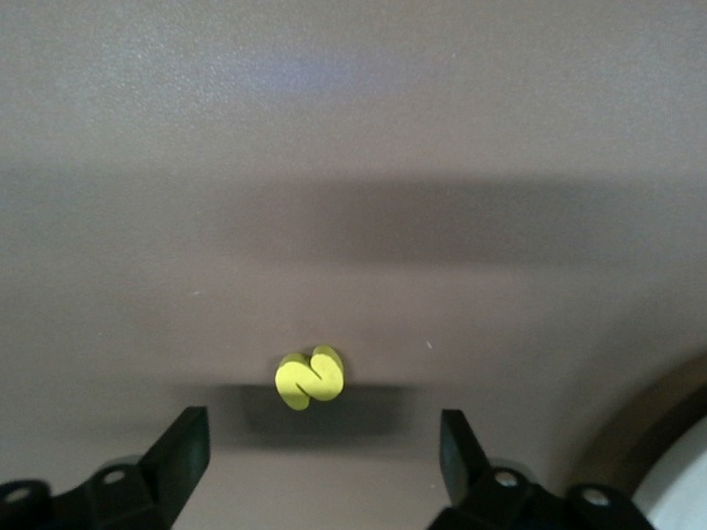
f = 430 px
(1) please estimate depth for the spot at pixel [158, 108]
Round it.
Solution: Approx. 5 inches.
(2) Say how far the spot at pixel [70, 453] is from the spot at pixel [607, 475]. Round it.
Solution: Approx. 9 inches.
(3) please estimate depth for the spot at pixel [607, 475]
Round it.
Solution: Approx. 7 inches.
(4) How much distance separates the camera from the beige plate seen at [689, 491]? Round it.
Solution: Approx. 6 inches.
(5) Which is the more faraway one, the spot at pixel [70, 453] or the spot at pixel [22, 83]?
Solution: The spot at pixel [70, 453].
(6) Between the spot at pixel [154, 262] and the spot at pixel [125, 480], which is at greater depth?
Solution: The spot at pixel [154, 262].
